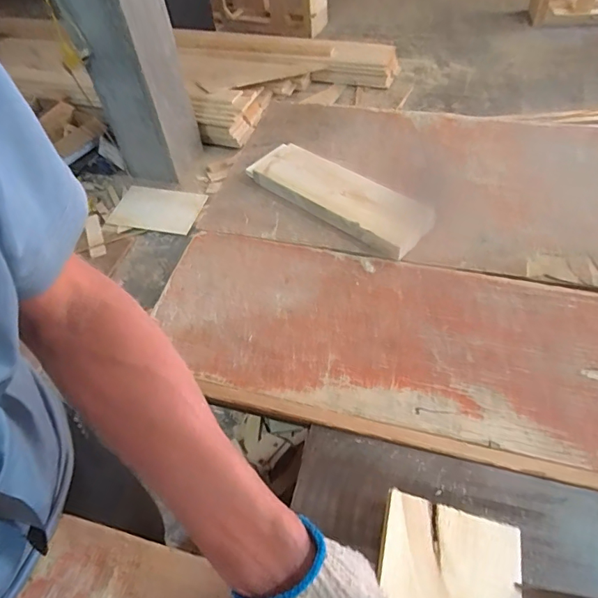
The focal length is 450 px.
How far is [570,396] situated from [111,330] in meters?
0.476

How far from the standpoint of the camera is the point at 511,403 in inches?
19.56

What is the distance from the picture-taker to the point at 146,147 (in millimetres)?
1879

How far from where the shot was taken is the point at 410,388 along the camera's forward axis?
20.20 inches

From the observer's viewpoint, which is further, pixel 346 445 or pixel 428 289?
pixel 428 289

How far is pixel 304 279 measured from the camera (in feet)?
2.061

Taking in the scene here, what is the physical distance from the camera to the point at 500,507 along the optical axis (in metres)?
0.438

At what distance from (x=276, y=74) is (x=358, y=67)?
0.425m

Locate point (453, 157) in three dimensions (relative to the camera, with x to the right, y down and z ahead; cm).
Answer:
(26.5, -24.2, 77.0)

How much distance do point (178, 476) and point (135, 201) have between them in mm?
1968

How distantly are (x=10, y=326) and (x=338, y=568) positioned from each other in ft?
0.883

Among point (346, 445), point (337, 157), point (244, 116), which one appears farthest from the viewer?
point (244, 116)

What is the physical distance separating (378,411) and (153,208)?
184.7cm

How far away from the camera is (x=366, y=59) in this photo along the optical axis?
2.282 meters

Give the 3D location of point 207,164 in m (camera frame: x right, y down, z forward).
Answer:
(-0.420, -0.615, 2.059)

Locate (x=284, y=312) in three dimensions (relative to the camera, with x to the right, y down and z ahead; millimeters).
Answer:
(-20, 18, 594)

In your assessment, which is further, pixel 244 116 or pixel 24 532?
pixel 244 116

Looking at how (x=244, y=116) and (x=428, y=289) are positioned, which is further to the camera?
(x=244, y=116)

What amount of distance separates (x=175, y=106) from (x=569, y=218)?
1664 millimetres

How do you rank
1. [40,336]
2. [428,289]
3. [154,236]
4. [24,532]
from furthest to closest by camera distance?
1. [154,236]
2. [428,289]
3. [24,532]
4. [40,336]

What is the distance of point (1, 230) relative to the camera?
234 millimetres

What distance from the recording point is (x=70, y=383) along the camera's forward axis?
0.331 meters

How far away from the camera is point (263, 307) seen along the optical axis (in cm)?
60.1
